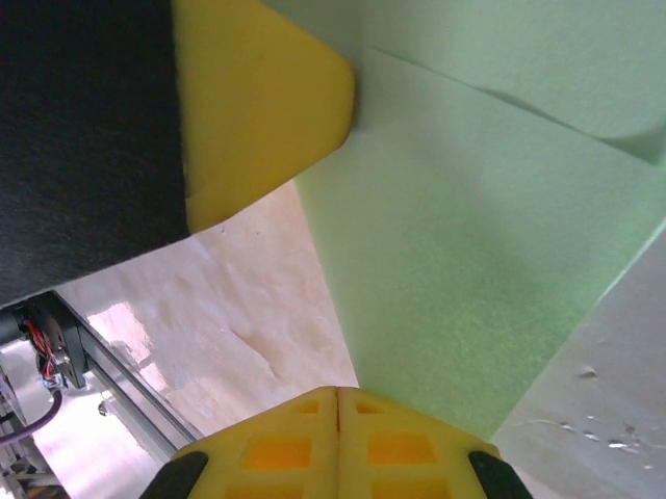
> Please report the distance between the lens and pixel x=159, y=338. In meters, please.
0.191
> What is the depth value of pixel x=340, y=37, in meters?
0.079
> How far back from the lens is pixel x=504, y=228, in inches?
2.8
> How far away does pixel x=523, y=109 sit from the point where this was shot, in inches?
2.5
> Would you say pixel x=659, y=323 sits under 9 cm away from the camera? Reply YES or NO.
YES
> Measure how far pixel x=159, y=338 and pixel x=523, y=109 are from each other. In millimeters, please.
180
